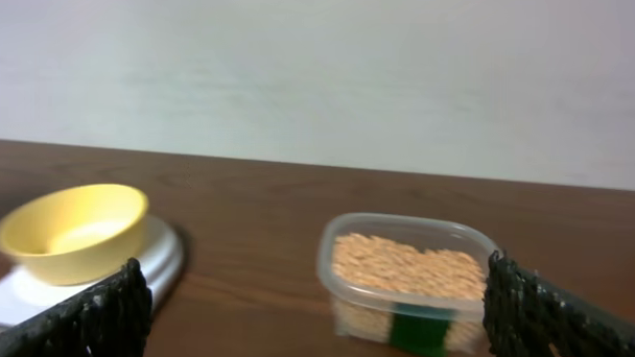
### Which of point (6, 306) or point (13, 46) is the shorter distance from the camera?
a) point (13, 46) b) point (6, 306)
b)

### Estimate the distance between the camera and point (183, 216).
a) 0.275 meters b) 0.158 meters c) 0.479 meters d) 0.090 meters
c)

### Given 1 meter, is point (631, 51) nearer the camera than that?
a) No b) Yes
b)

